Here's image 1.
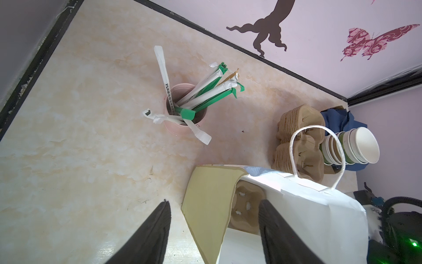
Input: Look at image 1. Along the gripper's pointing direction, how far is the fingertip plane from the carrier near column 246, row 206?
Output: 209 mm
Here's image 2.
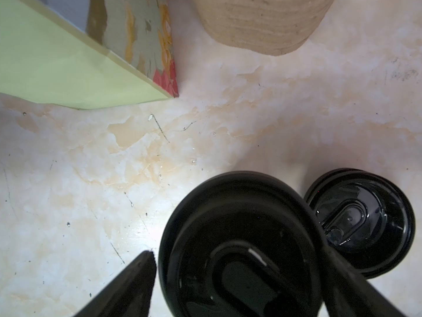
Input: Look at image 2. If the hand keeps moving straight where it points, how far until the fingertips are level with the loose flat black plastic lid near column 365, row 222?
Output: 78 mm
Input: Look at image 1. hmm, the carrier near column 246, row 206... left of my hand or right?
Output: right
